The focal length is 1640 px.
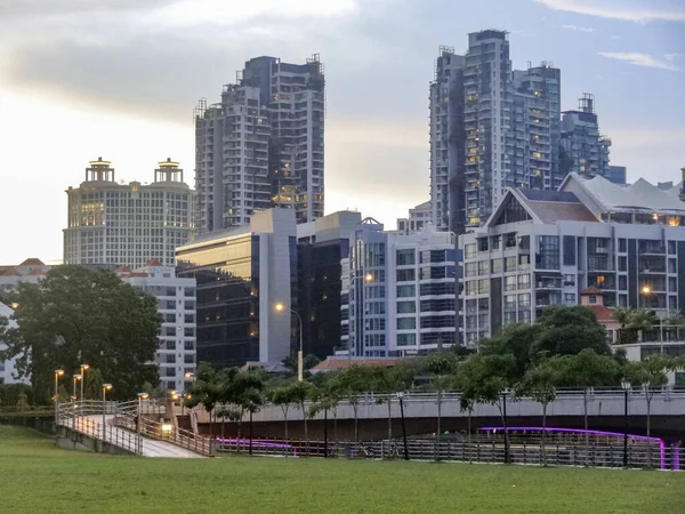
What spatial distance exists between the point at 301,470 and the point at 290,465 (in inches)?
199

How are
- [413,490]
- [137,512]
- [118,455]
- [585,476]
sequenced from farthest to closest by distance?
[118,455] → [585,476] → [413,490] → [137,512]

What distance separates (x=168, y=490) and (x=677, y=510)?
50.7ft

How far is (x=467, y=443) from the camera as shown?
78.8 m

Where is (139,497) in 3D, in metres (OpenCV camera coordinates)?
(-5.37, 6.37, 43.41)

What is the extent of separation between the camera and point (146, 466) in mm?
62625

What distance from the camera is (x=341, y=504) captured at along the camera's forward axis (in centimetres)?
4088

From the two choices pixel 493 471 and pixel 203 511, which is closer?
pixel 203 511

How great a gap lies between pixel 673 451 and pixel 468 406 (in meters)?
14.3

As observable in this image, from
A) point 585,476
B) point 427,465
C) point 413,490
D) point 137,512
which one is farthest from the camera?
point 427,465

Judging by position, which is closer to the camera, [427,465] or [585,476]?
[585,476]

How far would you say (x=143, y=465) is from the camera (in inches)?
2505

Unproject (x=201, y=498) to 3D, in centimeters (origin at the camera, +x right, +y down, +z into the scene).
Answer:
(-371, 636, 4312)

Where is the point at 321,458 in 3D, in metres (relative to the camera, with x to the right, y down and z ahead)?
(-1.02, 9.76, 79.31)

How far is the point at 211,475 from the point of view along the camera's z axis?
55.1m

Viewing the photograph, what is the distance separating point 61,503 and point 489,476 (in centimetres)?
1856

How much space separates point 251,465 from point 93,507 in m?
25.8

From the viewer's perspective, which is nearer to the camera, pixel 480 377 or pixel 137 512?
pixel 137 512

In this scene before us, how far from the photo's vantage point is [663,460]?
71125 mm

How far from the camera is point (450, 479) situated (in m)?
53.3

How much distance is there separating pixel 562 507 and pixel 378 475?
17.1 m

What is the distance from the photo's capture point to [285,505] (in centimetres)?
4053

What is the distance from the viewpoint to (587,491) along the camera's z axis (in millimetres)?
46125
